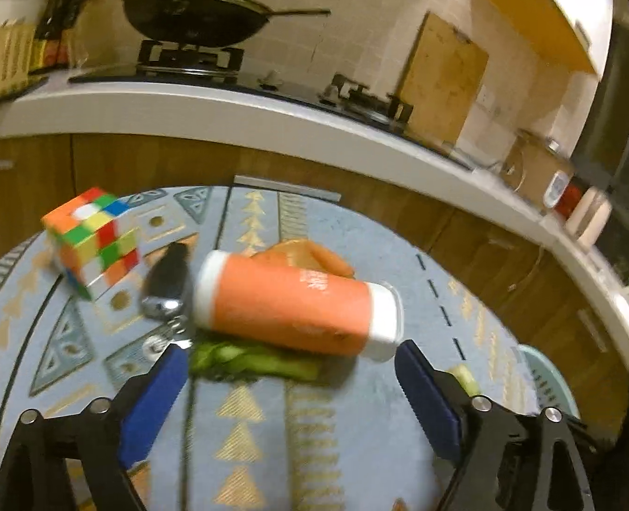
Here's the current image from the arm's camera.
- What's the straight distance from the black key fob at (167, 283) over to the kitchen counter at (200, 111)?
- 19.6 cm
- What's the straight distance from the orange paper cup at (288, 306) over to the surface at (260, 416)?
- 7.1 cm
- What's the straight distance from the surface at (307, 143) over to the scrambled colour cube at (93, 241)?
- 25.4 cm
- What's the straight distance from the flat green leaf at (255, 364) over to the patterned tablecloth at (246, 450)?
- 5.4 cm
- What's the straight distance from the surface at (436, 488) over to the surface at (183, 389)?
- 18.4 cm
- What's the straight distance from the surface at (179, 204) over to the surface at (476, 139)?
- 118.6 cm
